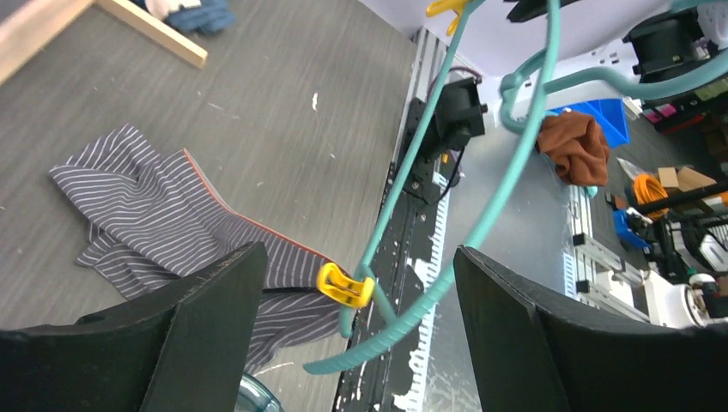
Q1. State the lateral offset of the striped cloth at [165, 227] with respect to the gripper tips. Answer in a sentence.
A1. That's 21.1 centimetres to the left.

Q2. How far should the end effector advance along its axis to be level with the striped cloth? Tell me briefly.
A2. 15.6 centimetres forward.

